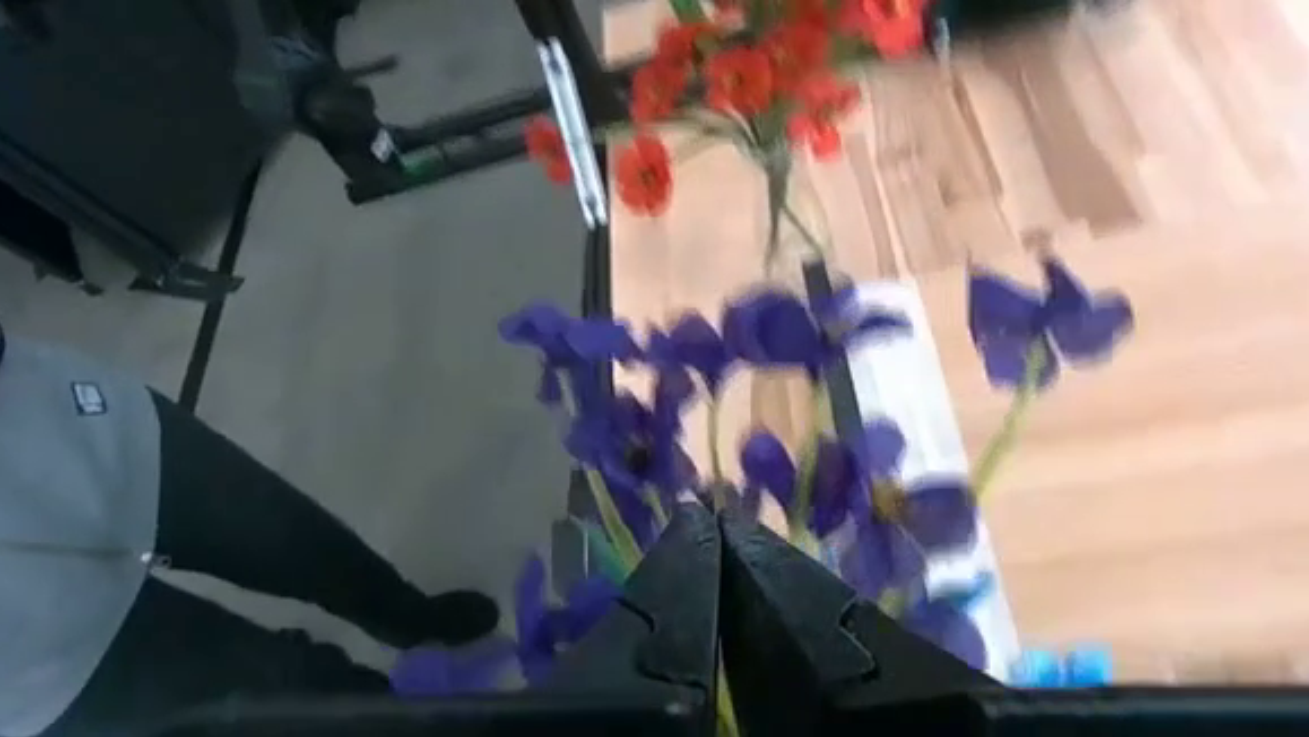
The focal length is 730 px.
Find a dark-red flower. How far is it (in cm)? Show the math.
Position in the image: (645, 166)
Edge pixels: (643, 134), (643, 213)
Span in the image = 213 − 134 = 79 px
Physical span ≈ 3.8 cm
Distance = focal length × physical span ÷ span in the image = 730 × 3.8 ÷ 79 = 35.1 cm
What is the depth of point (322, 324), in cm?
186.7
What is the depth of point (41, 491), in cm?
61.8
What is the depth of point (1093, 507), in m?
0.32
